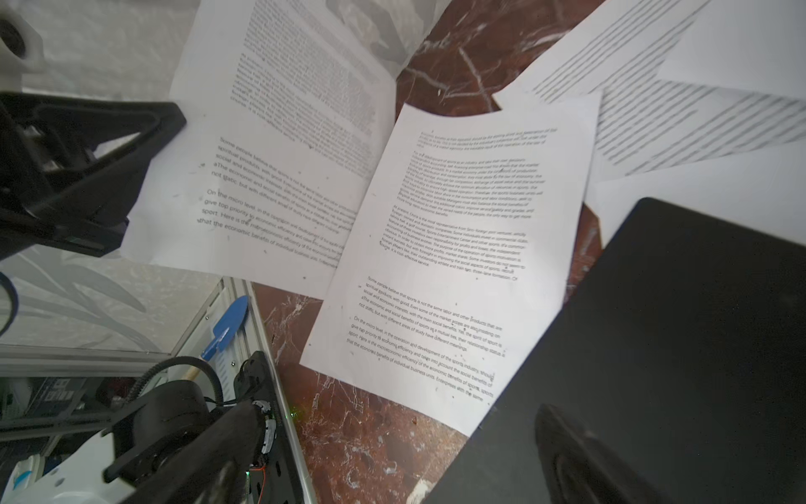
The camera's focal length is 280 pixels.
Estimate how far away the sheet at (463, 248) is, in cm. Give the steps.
True size: about 30.6 cm
Opposite edges: (402, 403), (520, 108)
Size in pixels = sqrt((520 - 402)^2 + (403 - 108)^2) = 318 px
Depth = focal length * true size / size in pixels = 280 * 30.6 / 318 = 26.9 cm
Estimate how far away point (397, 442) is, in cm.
27.1
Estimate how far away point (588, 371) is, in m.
0.202
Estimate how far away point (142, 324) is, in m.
0.550
